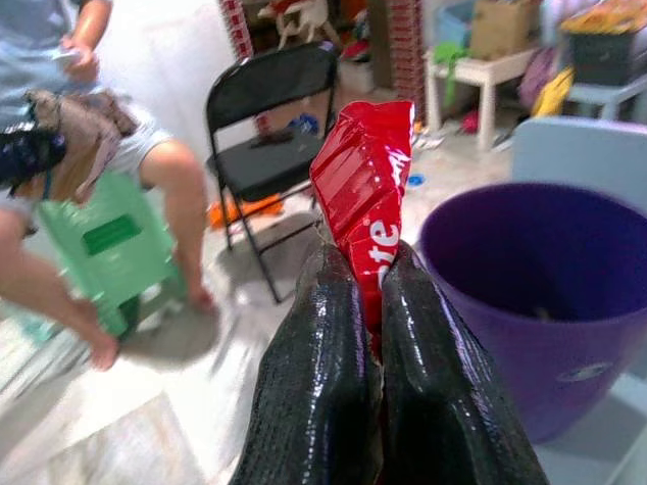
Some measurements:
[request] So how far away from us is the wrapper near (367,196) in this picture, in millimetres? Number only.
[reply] 85
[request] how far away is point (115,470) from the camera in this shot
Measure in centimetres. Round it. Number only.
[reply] 98
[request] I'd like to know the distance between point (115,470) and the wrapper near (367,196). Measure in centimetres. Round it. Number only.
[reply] 116
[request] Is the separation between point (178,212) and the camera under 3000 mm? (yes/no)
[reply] Yes.
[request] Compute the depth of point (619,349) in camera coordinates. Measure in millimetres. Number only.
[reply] 397
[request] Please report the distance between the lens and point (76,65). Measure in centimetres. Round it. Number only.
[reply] 101
